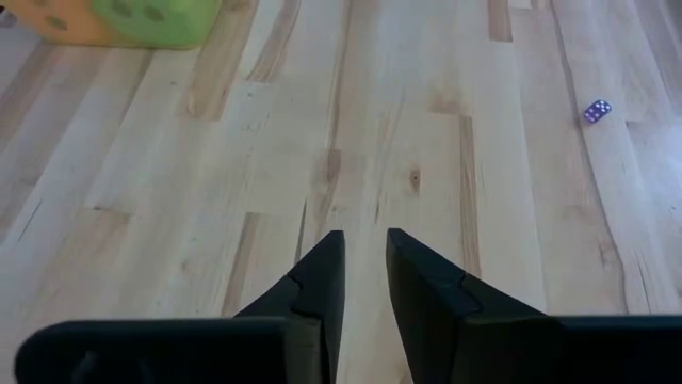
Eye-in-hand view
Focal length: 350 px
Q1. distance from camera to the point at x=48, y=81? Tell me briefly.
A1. Somewhere near 33 cm.

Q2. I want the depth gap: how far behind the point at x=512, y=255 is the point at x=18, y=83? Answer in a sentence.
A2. The point at x=18, y=83 is farther by 8 cm.

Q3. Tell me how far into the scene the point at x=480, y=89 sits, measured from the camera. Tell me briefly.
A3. Somewhere near 32 cm.

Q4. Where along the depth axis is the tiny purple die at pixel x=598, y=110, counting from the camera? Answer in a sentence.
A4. I'd estimate 29 cm.

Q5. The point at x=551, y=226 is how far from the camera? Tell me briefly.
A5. Roughly 26 cm from the viewpoint.

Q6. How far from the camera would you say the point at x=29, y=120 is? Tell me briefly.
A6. 31 cm from the camera.

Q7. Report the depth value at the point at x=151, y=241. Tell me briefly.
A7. 26 cm or so.

